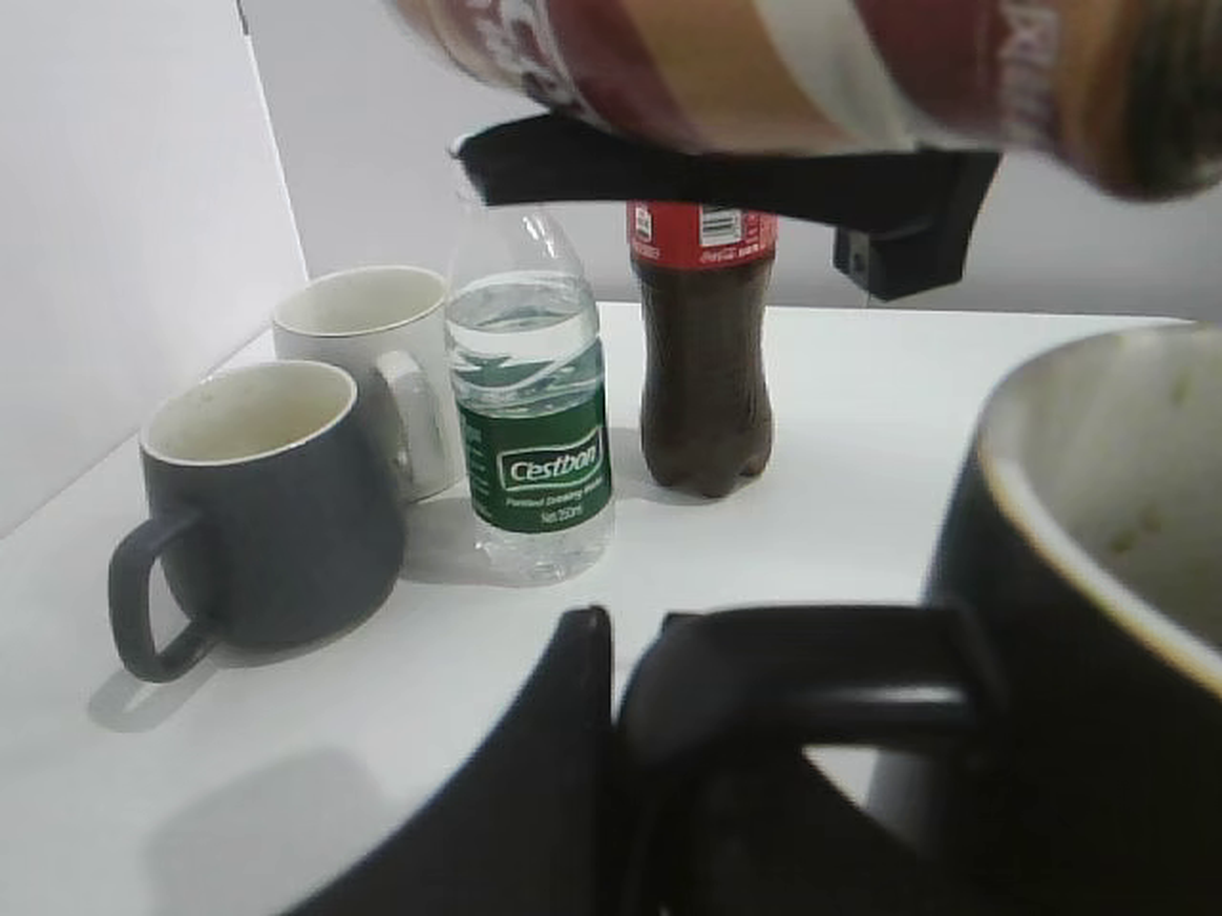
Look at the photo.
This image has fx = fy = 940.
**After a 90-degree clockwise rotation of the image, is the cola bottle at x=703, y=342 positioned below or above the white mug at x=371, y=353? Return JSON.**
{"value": "below"}

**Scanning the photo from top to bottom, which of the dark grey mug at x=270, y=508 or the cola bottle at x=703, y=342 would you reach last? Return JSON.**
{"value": "the dark grey mug"}

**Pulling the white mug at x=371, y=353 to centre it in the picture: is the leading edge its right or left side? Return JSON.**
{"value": "right"}

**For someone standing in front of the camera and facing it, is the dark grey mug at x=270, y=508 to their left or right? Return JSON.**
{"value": "right"}

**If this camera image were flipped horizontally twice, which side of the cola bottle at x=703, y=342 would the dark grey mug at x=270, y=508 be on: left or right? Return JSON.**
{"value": "left"}

